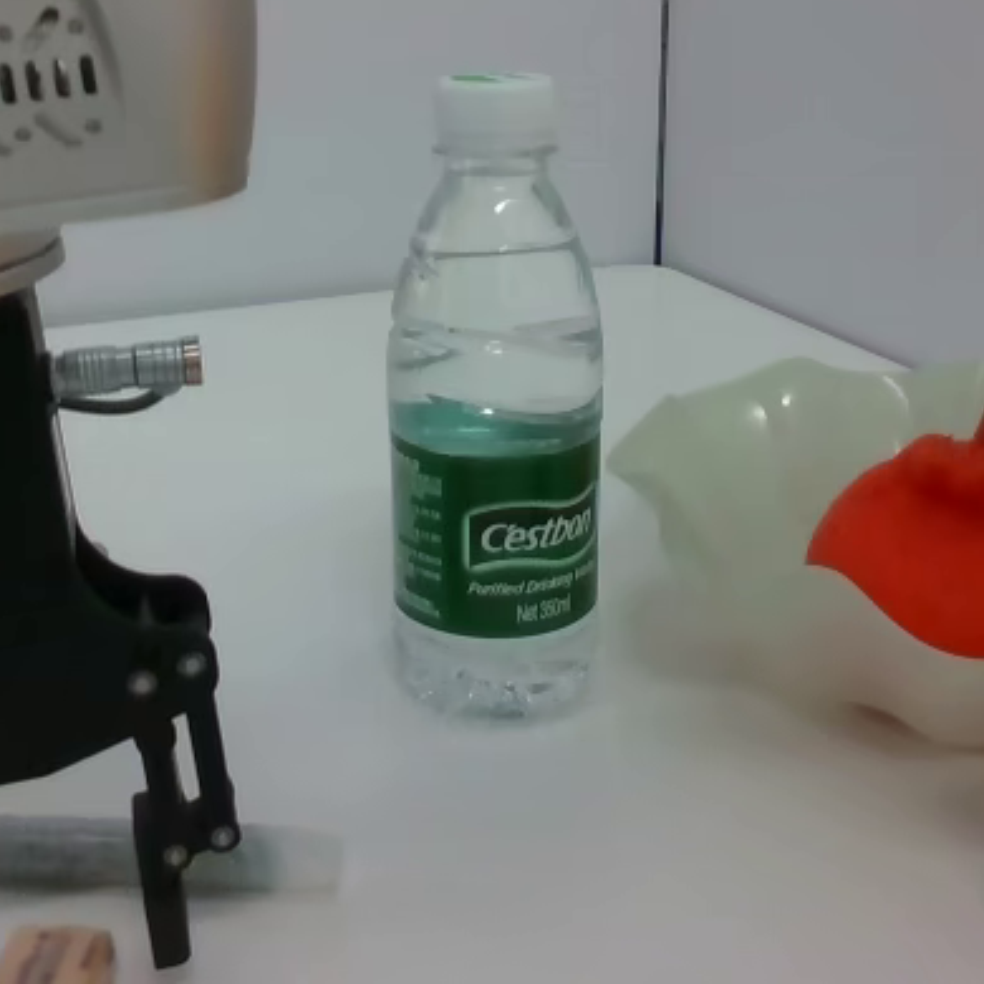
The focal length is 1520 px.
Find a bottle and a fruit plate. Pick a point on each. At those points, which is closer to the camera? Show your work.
Bottle: pixel (498, 430), depth ≈ 40.2 cm
Fruit plate: pixel (738, 505), depth ≈ 51.6 cm
Depths: 40.2 < 51.6
Closer to the camera: bottle
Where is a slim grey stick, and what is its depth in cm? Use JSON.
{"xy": [246, 861], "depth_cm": 36.3}
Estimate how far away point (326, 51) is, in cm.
84.0
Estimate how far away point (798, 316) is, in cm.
82.1
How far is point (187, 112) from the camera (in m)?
0.23
